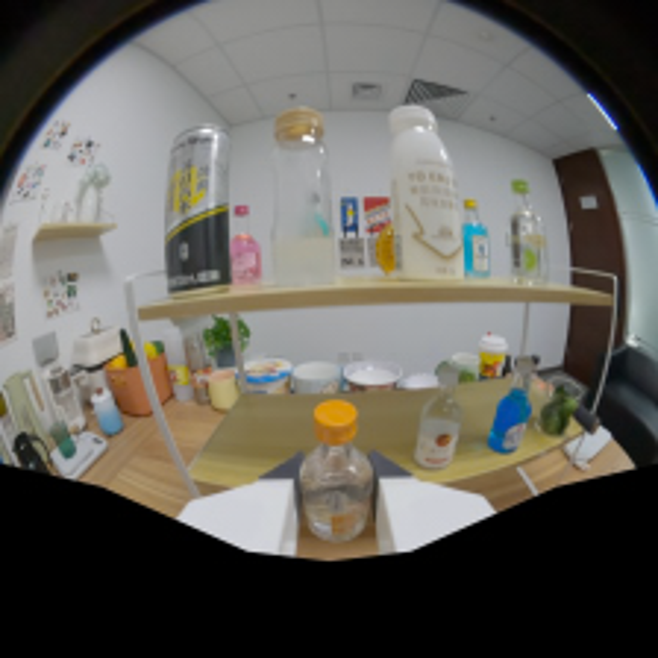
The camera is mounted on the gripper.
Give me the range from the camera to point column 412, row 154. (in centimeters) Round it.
14 centimeters
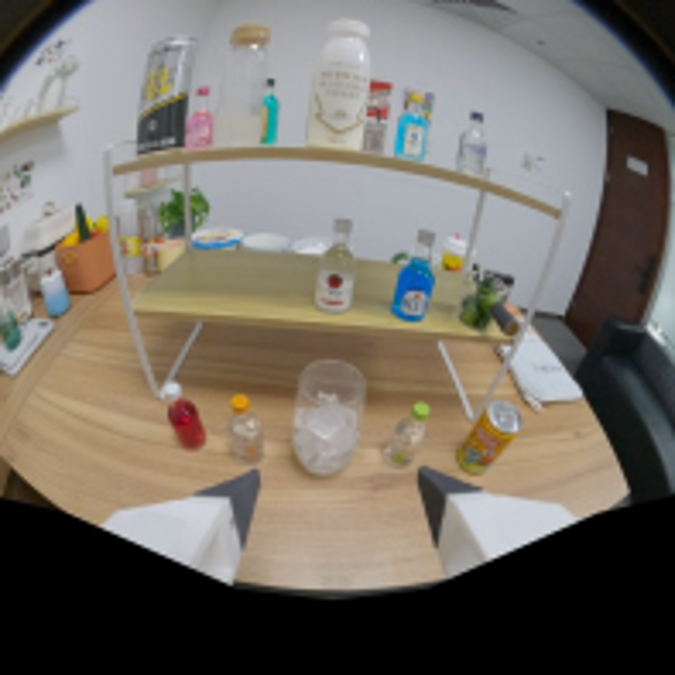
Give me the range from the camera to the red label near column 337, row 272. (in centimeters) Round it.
29 centimeters
